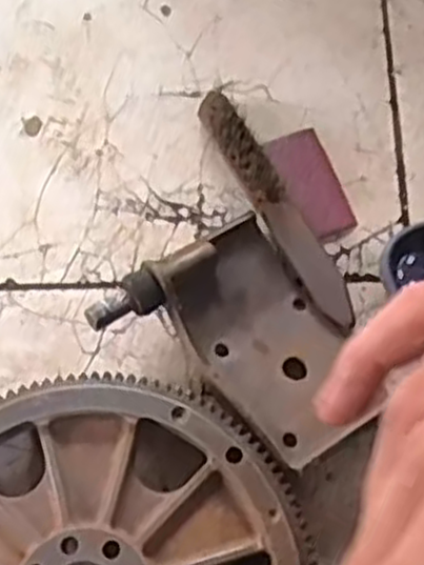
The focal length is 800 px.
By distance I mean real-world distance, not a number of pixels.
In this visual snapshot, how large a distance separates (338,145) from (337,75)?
67 millimetres

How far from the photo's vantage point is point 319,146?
0.719m

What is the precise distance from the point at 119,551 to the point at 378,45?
1.646 ft

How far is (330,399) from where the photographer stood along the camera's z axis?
0.200m

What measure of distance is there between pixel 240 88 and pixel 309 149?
8.4cm

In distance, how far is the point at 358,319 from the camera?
2.166 ft

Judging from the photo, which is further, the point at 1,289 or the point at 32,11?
the point at 32,11

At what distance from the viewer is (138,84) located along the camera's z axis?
0.742 m

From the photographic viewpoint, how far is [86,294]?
0.673m

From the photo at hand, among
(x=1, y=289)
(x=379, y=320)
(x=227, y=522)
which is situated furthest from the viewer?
(x=1, y=289)

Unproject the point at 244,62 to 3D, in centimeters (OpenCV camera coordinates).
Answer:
(3.0, -19.6, 73.4)

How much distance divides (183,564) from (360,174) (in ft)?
1.191

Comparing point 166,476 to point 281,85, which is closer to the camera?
point 166,476

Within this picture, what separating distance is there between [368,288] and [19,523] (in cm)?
33.2

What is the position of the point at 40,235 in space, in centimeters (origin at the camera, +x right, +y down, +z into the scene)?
(-14.5, -3.9, 69.2)

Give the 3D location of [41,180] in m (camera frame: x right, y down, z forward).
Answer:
(-0.147, -0.087, 0.708)

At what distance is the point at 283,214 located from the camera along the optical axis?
0.670 m

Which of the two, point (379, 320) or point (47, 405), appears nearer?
point (379, 320)

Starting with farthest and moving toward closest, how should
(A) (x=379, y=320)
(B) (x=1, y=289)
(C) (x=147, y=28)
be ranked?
(C) (x=147, y=28) → (B) (x=1, y=289) → (A) (x=379, y=320)

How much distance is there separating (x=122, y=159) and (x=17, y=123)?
3.87 inches

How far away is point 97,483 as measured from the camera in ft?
1.899

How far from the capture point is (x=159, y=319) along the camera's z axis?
2.178 feet

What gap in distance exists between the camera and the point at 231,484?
0.572 m
